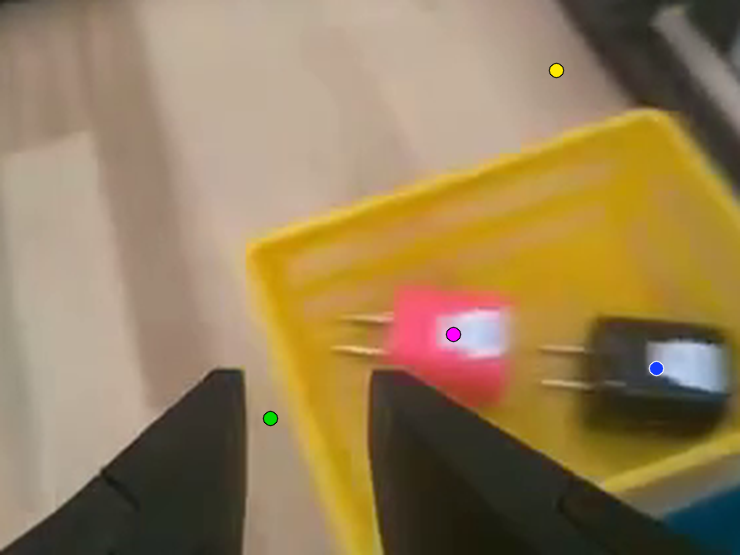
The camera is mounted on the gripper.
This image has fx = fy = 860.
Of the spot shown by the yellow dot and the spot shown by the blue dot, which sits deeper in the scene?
Between the spot shown by the yellow dot and the spot shown by the blue dot, the object deeper in the scene is the spot shown by the yellow dot.
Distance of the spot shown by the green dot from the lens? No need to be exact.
The distance between the lens and the spot shown by the green dot is 311mm.
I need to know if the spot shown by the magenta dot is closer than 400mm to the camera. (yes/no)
Yes.
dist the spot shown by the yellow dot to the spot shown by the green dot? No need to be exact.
A string stretched from the spot shown by the yellow dot to the spot shown by the green dot would measure 201mm.
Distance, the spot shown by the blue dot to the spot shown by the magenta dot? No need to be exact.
Between the spot shown by the blue dot and the spot shown by the magenta dot, the distance is 62mm.
